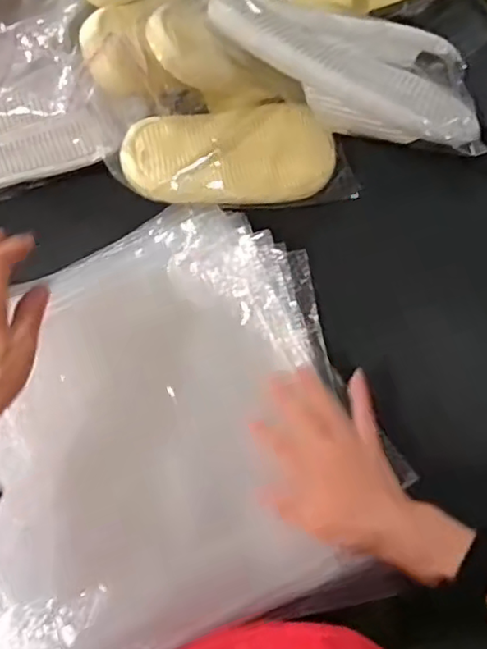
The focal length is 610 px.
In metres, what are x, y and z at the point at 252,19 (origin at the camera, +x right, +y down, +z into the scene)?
(0.009, -0.291, 0.551)

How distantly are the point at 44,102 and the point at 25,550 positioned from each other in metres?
0.414

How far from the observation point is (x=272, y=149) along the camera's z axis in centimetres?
64.1

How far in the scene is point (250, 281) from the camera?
57.3cm

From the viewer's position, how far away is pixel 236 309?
56.7 cm

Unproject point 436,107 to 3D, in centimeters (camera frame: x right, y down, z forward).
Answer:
(19.1, -21.9, 61.2)

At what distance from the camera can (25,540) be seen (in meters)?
0.498

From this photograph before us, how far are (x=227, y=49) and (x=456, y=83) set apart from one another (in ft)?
0.816

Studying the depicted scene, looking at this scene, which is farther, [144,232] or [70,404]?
[144,232]

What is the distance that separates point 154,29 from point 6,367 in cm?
32.7

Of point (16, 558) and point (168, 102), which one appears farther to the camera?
point (168, 102)

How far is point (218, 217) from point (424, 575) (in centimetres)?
32.6

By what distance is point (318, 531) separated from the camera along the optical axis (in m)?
0.492

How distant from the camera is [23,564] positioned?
492 millimetres

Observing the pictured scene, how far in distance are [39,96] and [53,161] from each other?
0.220ft

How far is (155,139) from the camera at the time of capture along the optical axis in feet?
1.793

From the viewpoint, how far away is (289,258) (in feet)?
1.888

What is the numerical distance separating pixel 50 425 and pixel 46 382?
38mm

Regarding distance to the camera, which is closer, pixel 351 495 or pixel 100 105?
pixel 351 495

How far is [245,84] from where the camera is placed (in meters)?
0.581

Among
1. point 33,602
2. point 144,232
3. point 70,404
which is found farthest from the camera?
point 144,232

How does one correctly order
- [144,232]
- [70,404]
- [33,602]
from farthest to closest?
[144,232]
[70,404]
[33,602]

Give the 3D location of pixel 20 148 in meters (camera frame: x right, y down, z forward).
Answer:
(-0.231, -0.183, 0.589)
